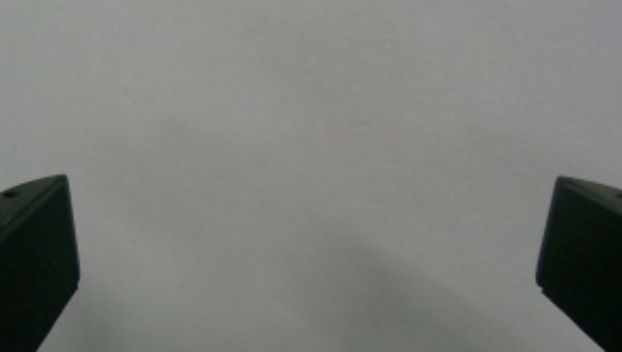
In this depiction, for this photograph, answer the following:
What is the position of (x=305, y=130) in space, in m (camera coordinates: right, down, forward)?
(-0.002, -0.015, 0.160)

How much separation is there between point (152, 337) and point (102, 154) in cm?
6.4

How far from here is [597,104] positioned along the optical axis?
6.48 inches

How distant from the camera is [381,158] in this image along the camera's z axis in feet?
0.516

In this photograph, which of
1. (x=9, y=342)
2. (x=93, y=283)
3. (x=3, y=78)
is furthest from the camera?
(x=3, y=78)

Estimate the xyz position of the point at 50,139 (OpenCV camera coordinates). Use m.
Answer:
(-0.092, -0.013, 0.157)

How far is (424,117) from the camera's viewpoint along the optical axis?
16.2cm

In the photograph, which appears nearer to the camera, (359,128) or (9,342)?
(9,342)

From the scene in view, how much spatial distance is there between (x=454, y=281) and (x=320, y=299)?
4.0 centimetres

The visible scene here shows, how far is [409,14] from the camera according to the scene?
0.175 m

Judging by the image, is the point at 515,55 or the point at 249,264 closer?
the point at 249,264

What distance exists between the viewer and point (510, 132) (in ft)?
0.527

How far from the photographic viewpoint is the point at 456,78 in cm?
16.7

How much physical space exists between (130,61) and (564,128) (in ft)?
0.498

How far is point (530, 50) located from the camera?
0.561 ft

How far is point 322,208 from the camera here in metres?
0.152

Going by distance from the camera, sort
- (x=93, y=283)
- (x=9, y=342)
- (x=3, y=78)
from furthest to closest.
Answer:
(x=3, y=78), (x=93, y=283), (x=9, y=342)

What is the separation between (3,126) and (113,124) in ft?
0.137

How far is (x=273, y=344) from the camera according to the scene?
0.453ft

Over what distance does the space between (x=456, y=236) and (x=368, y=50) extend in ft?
0.232

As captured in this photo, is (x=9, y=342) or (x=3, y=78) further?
(x=3, y=78)

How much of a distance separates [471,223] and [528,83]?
0.054m

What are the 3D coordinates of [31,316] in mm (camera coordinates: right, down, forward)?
(-44, 22, 69)
